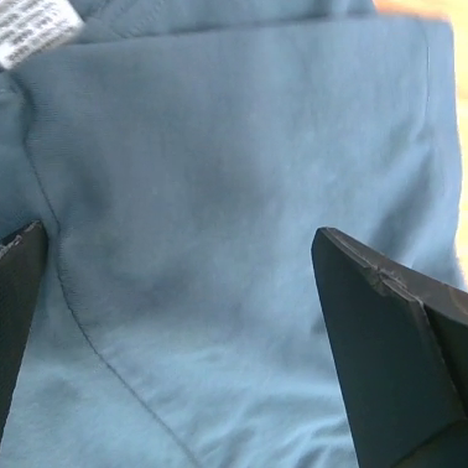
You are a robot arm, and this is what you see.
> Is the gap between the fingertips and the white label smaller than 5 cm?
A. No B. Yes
A
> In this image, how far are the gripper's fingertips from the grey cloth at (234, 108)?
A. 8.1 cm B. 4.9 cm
B
